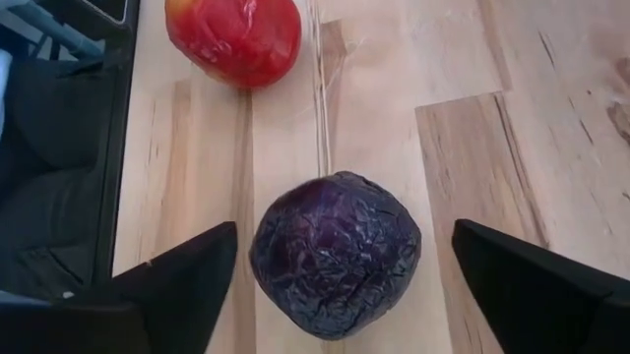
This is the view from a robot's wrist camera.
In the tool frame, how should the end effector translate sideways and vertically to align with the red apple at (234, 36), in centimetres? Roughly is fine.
Move 5 centimetres left and 6 centimetres up.
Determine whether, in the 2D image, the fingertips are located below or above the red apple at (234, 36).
In the 2D image, the fingertips are below the red apple at (234, 36).
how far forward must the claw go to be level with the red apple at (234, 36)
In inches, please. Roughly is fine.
2 inches forward.
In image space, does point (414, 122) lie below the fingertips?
No.
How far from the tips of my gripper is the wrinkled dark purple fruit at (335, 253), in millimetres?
Close to 14 millimetres.
